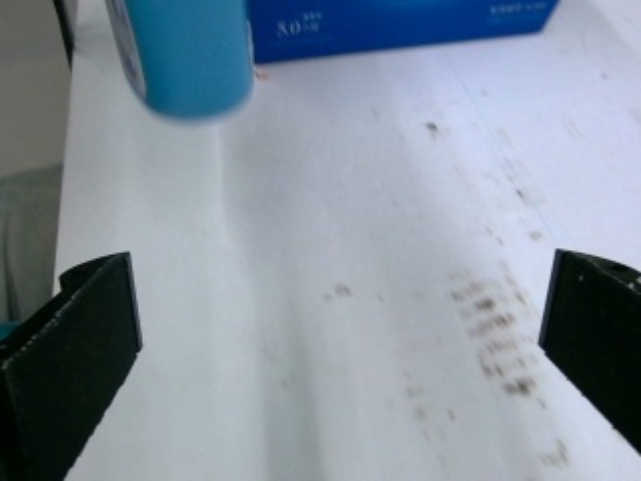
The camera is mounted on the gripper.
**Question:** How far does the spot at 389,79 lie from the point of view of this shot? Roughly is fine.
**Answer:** I'd say 34 cm.

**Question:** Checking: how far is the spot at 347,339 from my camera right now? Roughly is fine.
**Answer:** Somewhere near 24 cm.

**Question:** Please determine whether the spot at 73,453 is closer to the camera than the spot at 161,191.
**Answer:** Yes

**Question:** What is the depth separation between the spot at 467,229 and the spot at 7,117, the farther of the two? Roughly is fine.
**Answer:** Around 84 cm deeper.

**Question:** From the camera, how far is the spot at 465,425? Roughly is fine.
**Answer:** I'd say 22 cm.

